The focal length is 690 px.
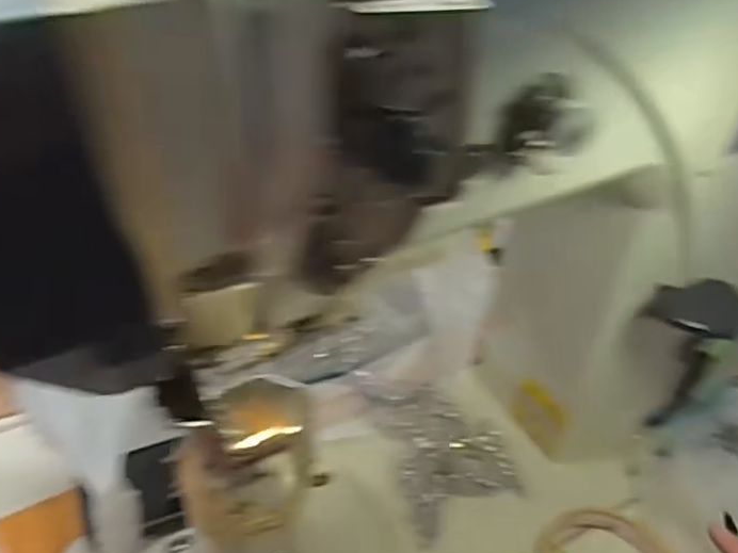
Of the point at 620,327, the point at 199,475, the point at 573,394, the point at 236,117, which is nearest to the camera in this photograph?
the point at 236,117

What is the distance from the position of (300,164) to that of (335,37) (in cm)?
4.2

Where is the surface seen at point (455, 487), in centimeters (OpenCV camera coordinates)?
(6.9, 16.8, 54.3)

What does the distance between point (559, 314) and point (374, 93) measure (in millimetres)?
321

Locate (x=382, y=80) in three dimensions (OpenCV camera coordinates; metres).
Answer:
(0.005, -0.067, 0.235)

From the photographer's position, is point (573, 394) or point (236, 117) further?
point (573, 394)

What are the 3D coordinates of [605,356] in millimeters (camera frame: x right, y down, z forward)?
(169, 57, 488)

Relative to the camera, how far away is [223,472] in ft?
1.186

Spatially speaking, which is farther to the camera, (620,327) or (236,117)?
(620,327)

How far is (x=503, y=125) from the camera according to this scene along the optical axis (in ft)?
0.896

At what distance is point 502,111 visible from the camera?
10.73 inches

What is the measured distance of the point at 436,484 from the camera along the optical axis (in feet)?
1.785

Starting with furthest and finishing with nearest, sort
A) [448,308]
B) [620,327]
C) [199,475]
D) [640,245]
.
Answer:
[448,308] → [620,327] → [640,245] → [199,475]

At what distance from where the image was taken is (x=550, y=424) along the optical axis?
548 millimetres

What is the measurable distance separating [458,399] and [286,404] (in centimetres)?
26.1

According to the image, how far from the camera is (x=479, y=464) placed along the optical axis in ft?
1.799

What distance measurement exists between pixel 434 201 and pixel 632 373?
30.2cm

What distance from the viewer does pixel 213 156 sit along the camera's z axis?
226 millimetres

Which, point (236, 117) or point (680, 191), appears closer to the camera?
point (236, 117)

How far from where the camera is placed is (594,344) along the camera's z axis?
0.483 m

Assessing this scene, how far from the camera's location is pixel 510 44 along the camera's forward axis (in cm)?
26.0

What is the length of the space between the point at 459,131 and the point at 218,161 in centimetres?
9.8

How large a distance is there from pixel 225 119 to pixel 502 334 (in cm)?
40.1
